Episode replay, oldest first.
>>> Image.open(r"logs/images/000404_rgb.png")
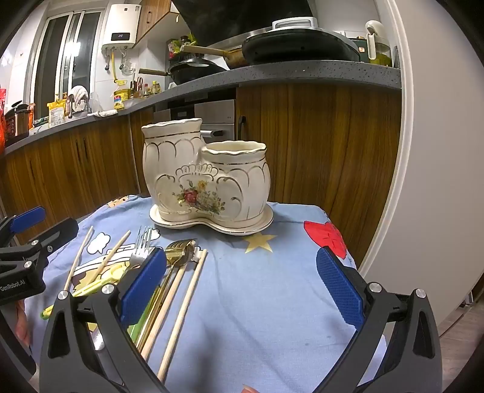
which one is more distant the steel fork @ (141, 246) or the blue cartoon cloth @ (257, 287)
The steel fork

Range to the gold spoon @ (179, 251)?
About 198 millimetres

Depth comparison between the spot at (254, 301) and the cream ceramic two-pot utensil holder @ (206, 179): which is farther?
The cream ceramic two-pot utensil holder @ (206, 179)

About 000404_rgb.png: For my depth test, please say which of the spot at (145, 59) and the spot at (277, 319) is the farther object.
The spot at (145, 59)

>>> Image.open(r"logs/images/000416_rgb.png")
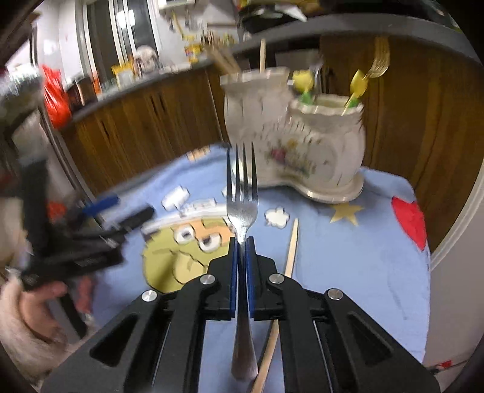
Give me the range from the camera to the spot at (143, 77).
About 1237 millimetres

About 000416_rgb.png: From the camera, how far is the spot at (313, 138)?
About 161 millimetres

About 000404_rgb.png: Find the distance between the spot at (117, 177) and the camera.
About 1179 millimetres

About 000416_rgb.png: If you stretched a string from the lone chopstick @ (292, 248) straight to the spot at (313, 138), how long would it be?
About 108 millimetres

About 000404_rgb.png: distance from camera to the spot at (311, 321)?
About 129 millimetres

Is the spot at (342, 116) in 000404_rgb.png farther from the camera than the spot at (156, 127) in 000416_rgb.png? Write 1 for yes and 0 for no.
0

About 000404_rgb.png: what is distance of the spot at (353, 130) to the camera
About 314 millimetres

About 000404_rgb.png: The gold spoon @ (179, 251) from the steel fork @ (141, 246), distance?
About 71 millimetres

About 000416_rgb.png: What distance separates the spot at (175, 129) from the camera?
About 1273 millimetres

